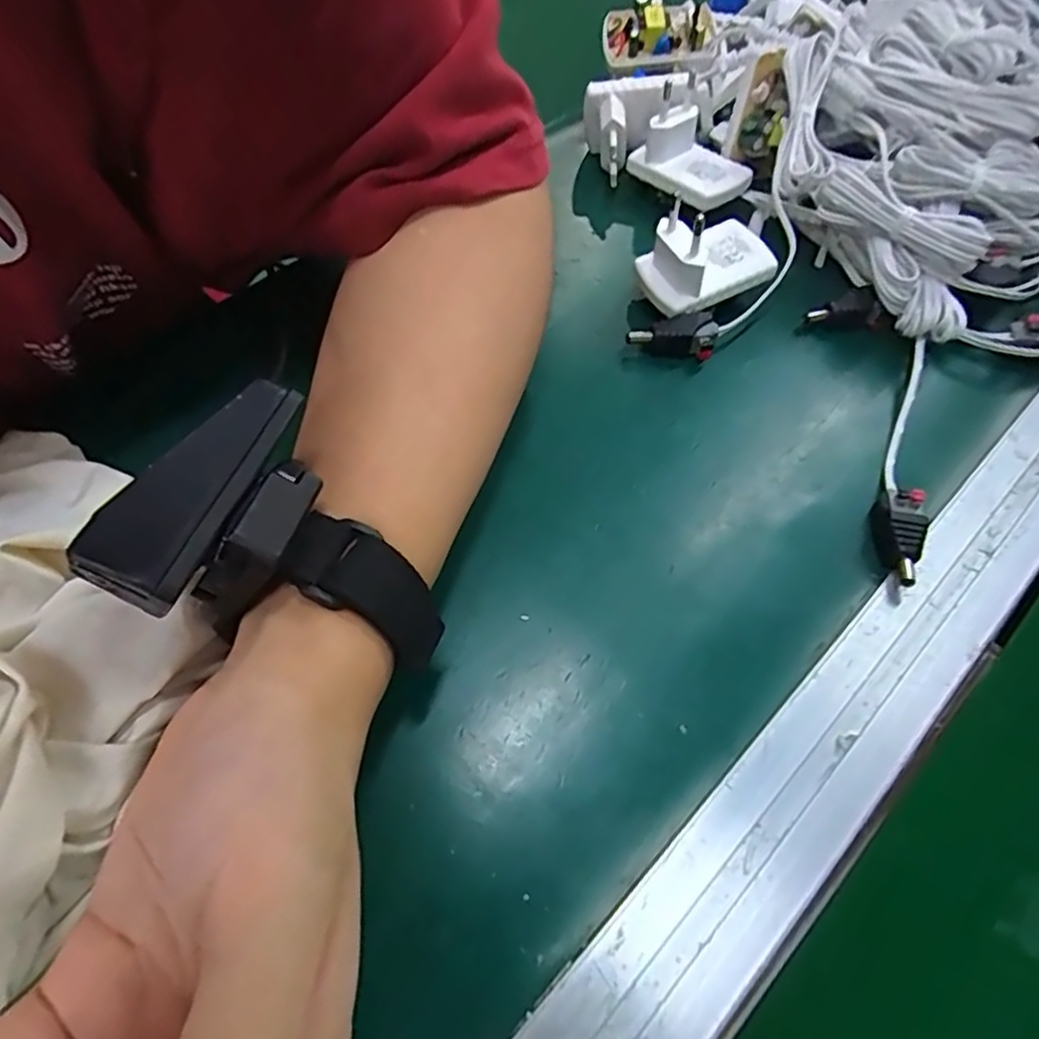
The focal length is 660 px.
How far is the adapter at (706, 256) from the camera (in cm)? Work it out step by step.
Edge pixels: (670, 212), (772, 280)
Real size ~ 5.8 cm
Size in pixels = sqrt((772 - 670)**2 + (280 - 212)**2) = 123 px
Depth = focal length * real size / size in pixels = 660 * 5.8 / 123 = 31.1 cm
